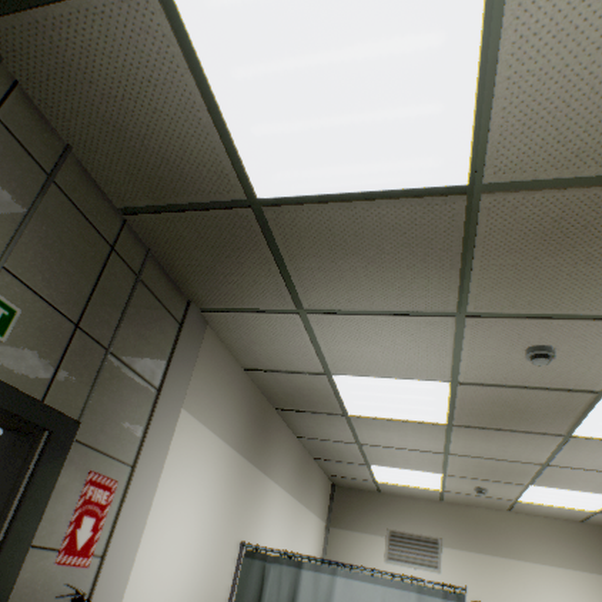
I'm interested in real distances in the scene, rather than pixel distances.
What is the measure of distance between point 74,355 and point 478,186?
2.01 metres

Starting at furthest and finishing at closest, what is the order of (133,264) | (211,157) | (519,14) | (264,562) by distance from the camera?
(264,562) > (133,264) > (211,157) > (519,14)

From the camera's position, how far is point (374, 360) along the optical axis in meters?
3.50

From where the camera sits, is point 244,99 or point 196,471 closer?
point 244,99

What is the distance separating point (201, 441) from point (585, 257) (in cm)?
271

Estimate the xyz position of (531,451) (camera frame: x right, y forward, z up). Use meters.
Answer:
(2.32, 4.62, -1.54)

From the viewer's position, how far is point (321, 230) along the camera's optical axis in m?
2.37

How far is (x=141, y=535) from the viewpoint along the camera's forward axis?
8.63 feet

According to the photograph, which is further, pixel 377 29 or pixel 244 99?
pixel 244 99

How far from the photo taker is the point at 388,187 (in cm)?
207

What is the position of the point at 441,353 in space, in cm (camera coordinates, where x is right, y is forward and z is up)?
(98, 323, -38)

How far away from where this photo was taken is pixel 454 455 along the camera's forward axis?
5.20 m

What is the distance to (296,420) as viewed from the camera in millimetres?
5117

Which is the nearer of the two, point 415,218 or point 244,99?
point 244,99

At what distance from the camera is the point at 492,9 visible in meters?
1.46

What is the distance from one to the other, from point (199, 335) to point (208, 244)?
3.01ft

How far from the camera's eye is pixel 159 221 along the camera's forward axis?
2531 millimetres

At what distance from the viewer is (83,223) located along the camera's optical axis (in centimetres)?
225

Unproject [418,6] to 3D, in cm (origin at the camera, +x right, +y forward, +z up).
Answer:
(35, 147, 88)

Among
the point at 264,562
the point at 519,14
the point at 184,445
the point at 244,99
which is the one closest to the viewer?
the point at 519,14

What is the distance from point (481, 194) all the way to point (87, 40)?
166 centimetres

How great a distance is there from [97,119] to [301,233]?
107 centimetres

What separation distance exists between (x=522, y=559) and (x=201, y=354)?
6415mm
